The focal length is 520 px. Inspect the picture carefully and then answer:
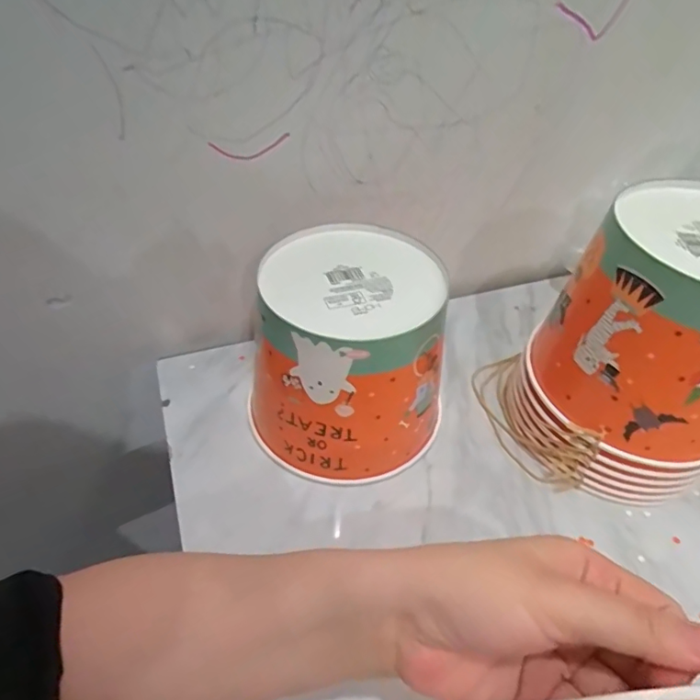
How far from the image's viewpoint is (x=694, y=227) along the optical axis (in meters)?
0.339

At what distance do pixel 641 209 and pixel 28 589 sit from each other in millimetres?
451

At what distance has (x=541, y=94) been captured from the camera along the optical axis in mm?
435

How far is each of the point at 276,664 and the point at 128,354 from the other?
324 millimetres

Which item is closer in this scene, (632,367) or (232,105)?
(632,367)

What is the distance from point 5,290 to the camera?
16.23 inches

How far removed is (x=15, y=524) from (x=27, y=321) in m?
0.277

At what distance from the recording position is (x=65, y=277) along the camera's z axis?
40.9 centimetres

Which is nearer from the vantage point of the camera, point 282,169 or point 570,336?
point 570,336

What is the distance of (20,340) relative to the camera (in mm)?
452

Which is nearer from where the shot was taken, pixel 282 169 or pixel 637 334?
pixel 637 334

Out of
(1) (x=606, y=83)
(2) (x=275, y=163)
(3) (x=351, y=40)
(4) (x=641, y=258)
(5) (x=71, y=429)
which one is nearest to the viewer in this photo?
(4) (x=641, y=258)

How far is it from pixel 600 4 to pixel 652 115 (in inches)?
5.36

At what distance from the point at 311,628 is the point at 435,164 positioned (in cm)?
36.2

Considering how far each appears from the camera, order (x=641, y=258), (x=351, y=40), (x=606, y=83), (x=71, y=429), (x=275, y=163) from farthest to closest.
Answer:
(x=71, y=429)
(x=606, y=83)
(x=275, y=163)
(x=351, y=40)
(x=641, y=258)

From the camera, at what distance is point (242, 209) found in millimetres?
412

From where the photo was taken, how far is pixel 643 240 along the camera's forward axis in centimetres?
31.9

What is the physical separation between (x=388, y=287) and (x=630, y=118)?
31.1 cm

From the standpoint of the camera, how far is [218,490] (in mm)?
387

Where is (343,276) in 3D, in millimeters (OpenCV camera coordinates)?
(-5, -52, 372)

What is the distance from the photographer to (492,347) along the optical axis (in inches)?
19.96

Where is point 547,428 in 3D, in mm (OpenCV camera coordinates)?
(149, 59, 395)

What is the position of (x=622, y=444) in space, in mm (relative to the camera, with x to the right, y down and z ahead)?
(186, 64, 358)
